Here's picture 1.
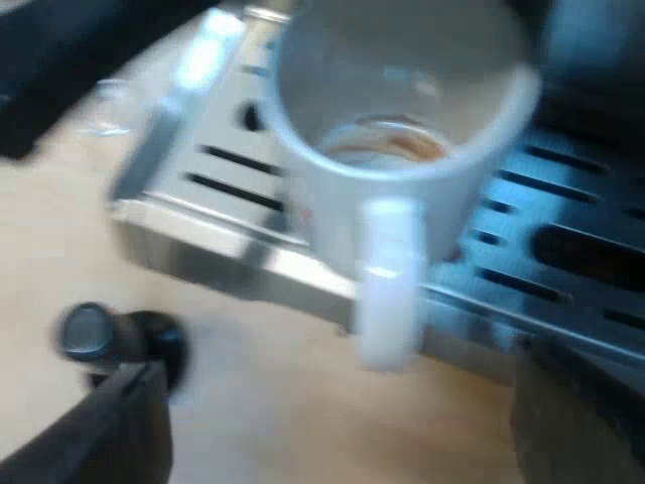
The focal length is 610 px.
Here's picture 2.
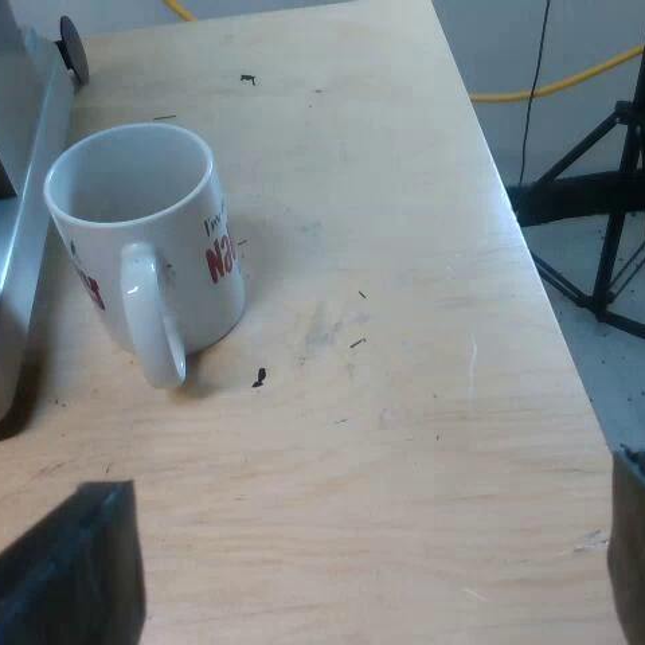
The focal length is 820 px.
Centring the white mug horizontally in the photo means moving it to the right.
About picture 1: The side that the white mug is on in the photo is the right.
